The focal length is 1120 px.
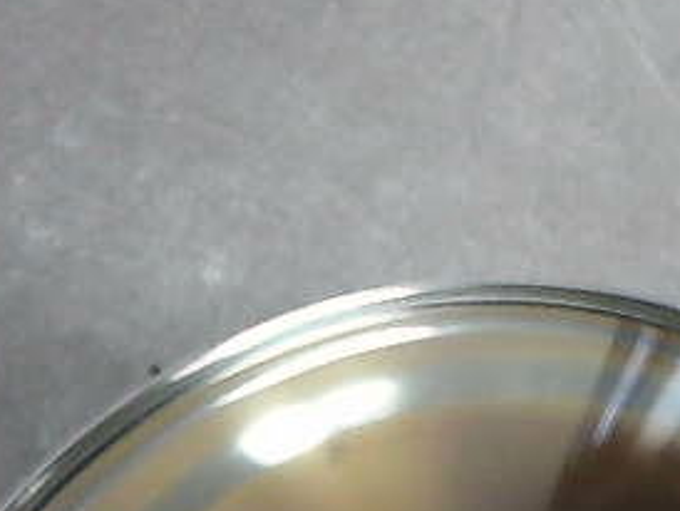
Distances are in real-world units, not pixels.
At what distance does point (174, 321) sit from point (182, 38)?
12.8 centimetres

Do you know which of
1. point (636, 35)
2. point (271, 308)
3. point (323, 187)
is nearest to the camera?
point (271, 308)

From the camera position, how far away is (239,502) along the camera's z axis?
0.547ft

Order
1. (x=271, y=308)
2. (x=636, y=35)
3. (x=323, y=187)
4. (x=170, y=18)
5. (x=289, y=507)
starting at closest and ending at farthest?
(x=289, y=507) < (x=271, y=308) < (x=323, y=187) < (x=636, y=35) < (x=170, y=18)

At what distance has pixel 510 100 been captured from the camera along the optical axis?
0.405 m

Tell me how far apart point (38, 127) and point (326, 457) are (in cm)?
28.5

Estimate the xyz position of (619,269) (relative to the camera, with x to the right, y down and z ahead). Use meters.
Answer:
(0.089, 0.004, 0.355)

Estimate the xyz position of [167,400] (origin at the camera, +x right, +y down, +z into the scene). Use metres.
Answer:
(-0.025, 0.021, 0.169)

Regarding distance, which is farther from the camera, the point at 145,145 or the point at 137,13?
the point at 137,13

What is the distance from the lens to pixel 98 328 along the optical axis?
14.47 inches

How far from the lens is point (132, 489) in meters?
0.165

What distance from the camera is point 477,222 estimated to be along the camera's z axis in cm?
37.4

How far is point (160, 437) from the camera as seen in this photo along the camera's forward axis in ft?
0.549

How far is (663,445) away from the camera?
16.7cm

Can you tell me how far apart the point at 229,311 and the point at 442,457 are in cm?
20.0

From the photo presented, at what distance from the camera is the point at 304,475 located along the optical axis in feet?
0.555

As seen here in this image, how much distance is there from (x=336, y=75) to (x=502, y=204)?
0.086 meters

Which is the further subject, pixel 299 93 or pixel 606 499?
pixel 299 93

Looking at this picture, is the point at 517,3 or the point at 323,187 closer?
the point at 323,187

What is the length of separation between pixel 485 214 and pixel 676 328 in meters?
0.210

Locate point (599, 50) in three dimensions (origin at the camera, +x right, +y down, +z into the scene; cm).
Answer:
(9.5, -7.6, 41.4)

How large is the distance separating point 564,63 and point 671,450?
26.8 centimetres

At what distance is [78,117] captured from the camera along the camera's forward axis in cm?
42.5
